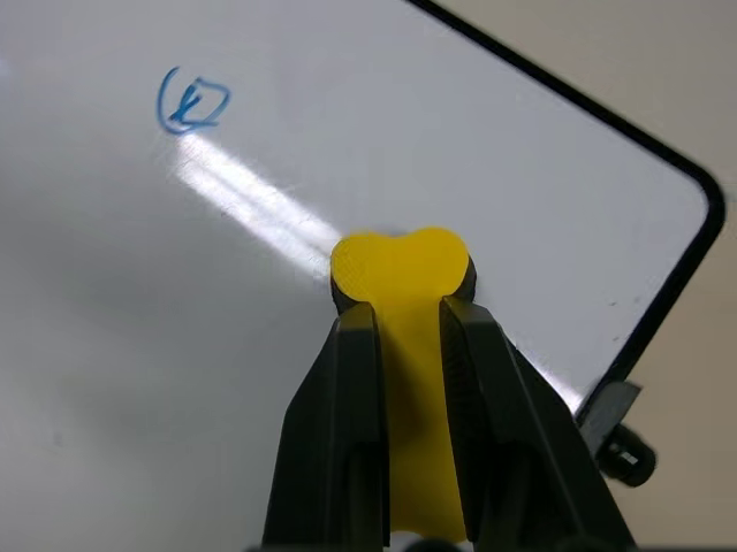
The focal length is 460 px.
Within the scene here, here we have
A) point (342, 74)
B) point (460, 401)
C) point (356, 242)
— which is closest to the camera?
point (460, 401)

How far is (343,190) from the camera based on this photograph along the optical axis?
0.132m

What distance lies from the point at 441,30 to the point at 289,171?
63 millimetres

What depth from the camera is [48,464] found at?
125 mm

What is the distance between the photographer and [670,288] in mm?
126

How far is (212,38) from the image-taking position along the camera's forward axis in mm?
138

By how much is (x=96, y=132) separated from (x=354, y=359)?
115 millimetres

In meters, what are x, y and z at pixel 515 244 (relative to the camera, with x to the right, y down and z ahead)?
(0.043, -0.009, 0.129)

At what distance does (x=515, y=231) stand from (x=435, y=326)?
4.5cm

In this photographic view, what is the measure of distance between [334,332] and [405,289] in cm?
2.6

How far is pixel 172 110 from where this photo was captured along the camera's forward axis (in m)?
0.136

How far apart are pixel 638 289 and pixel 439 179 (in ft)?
0.208

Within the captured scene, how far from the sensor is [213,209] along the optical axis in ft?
0.432

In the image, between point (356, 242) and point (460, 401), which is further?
point (356, 242)

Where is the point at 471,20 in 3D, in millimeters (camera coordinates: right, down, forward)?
(33, -78, 137)

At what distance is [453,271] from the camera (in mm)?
104

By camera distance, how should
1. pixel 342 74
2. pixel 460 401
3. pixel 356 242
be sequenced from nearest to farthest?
pixel 460 401 < pixel 356 242 < pixel 342 74

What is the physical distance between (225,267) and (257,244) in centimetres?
1.1

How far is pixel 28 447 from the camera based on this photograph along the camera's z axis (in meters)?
0.125

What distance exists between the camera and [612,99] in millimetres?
135

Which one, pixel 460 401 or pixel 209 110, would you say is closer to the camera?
pixel 460 401

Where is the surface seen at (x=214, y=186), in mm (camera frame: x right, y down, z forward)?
(-43, -26, 133)
